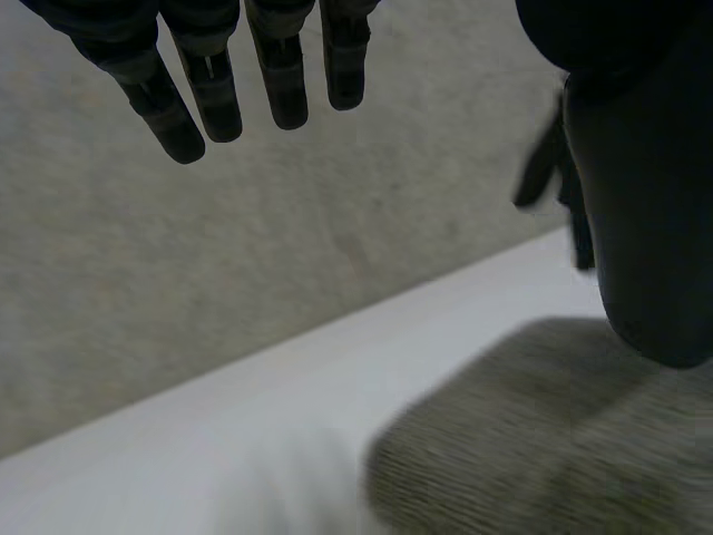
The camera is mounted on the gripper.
Query: I'd like the distance from the camera to the spot at pixel 152,419.
Result: approximately 51.3 cm
Query: Estimate the true distance between the spot at pixel 152,419 and the spot at pixel 407,186.
Result: approximately 48.7 cm
Query: which one is more distant the spot at pixel 186,401 or the spot at pixel 407,186
Result: the spot at pixel 407,186
Query: Estimate depth: the spot at pixel 321,340.
Result: approximately 60.7 cm
